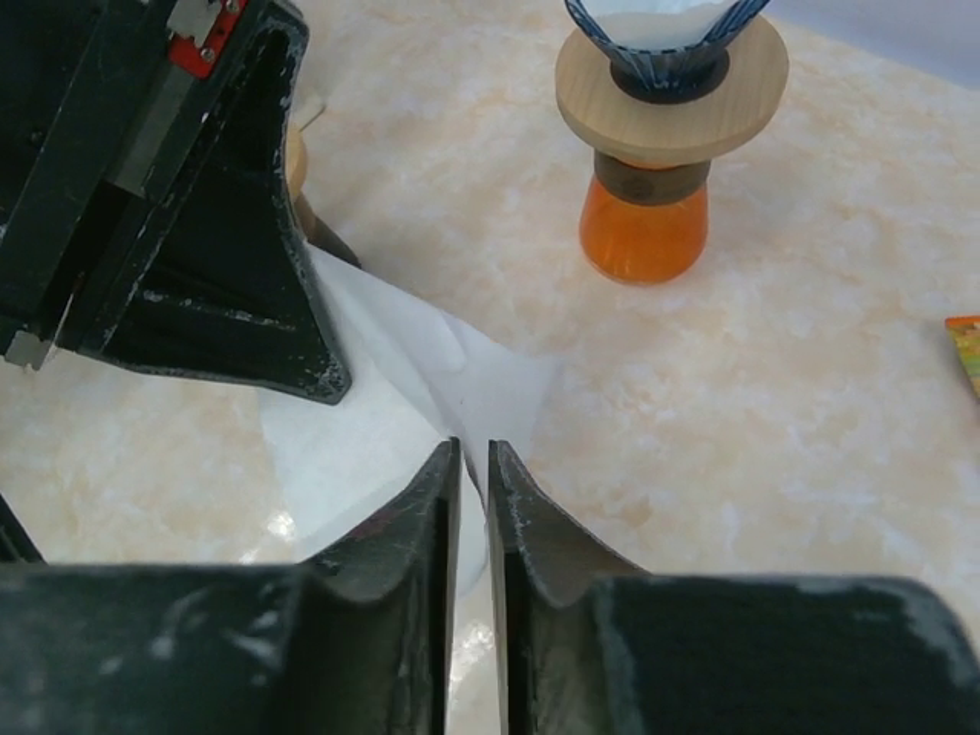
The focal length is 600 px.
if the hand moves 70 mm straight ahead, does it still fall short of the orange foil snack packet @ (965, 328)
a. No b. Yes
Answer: b
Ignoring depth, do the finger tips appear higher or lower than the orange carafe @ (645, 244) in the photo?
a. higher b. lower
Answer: b
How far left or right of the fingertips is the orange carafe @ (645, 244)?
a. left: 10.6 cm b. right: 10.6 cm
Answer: b
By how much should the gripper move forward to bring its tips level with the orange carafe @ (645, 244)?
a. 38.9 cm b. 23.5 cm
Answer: b
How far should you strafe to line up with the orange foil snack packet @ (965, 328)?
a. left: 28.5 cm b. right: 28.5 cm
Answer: b
